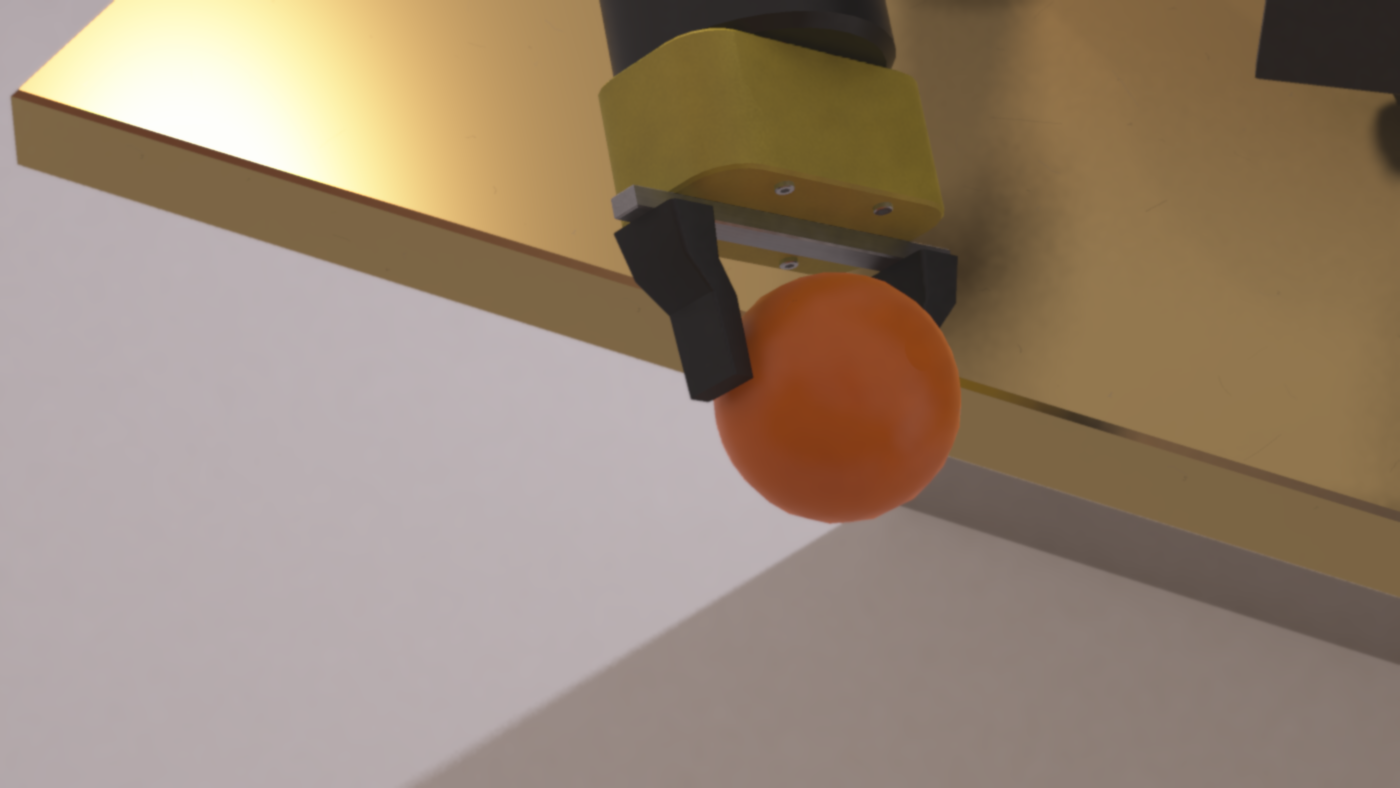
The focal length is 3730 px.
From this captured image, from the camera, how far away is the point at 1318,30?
102.9 centimetres

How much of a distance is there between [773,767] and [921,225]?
1248mm

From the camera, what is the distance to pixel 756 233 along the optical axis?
2.974 ft

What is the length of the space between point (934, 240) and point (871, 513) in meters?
0.235

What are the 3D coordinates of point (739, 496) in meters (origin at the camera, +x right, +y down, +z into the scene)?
(0.025, 0.064, 2.343)

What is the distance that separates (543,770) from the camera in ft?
7.050

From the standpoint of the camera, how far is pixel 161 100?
1.155 m

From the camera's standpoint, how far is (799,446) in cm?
87.4

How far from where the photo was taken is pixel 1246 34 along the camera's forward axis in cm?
120.4

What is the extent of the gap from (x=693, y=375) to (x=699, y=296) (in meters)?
0.019

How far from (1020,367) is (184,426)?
1.379m

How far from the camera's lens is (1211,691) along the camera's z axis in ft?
7.281

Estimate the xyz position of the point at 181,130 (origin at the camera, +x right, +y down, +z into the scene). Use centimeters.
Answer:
(-15.9, -8.1, 114.3)

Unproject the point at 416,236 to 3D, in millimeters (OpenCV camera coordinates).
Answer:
(-85, -47, 1118)

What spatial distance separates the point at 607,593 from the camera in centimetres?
226.9

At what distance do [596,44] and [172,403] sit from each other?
4.109ft

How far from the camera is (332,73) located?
1170 millimetres

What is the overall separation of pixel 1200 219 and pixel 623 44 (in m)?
0.267
